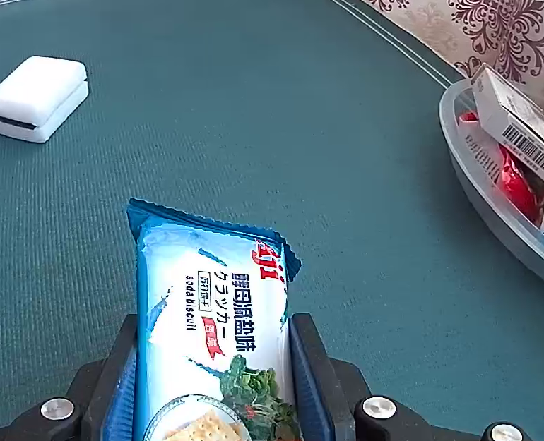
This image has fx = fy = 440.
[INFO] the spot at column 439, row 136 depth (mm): 310
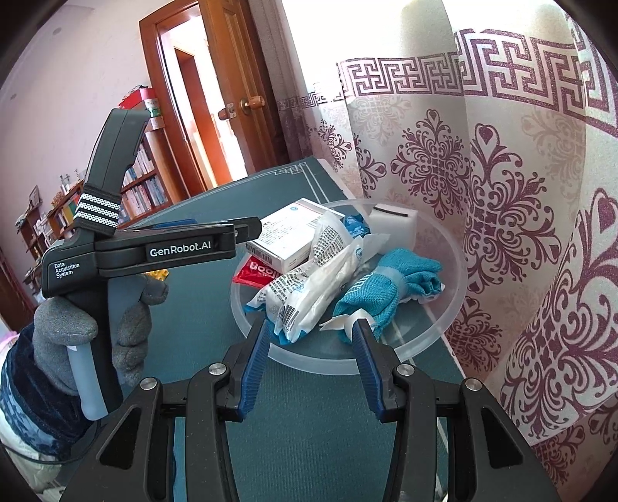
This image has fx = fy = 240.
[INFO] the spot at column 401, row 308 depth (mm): 201
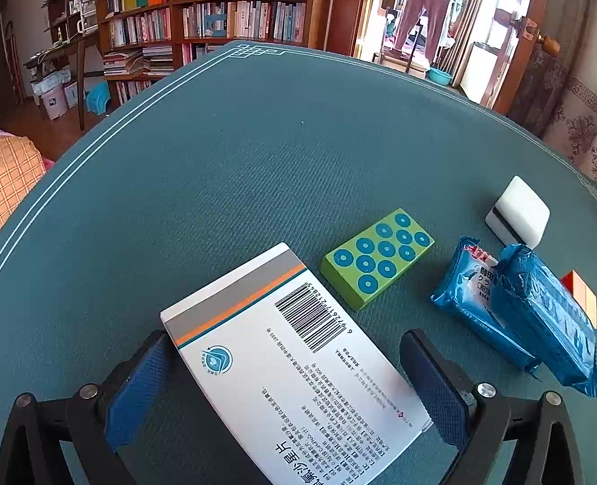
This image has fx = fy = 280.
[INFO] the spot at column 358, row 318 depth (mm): 127
